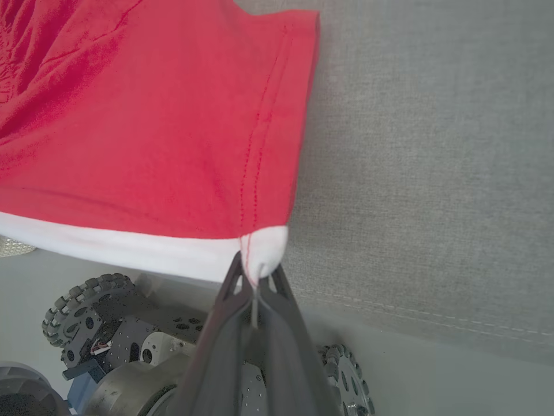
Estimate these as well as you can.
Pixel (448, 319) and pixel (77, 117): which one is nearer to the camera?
Pixel (448, 319)

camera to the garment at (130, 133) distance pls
188 millimetres

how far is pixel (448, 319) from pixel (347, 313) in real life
52 millimetres

